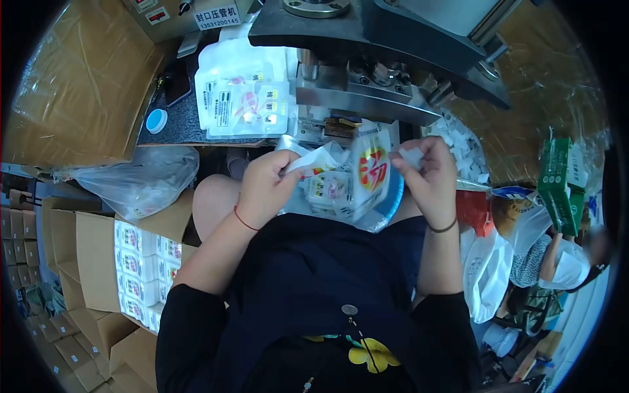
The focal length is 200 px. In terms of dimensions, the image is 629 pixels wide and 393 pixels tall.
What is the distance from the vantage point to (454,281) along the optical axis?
27.7 cm

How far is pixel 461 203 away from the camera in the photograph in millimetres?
642

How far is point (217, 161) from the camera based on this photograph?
931mm

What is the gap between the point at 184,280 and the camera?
0.293 metres

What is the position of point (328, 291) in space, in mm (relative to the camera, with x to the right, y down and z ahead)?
(31, 150, 298)

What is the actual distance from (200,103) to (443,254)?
53.3 centimetres

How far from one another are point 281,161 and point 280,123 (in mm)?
130

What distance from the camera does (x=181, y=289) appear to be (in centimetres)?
28.6

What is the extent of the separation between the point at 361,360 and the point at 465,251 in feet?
2.677

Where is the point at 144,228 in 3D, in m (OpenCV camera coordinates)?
(-0.794, 0.150, 0.732)

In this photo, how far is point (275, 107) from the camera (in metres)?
0.370

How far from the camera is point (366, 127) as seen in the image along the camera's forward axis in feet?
1.063

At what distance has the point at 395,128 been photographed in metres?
0.391

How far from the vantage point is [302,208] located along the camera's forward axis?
620 mm

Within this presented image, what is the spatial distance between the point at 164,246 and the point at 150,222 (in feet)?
0.456

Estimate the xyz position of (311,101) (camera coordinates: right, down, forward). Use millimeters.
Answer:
(4, -156, 306)

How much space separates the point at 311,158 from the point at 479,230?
2.294 ft
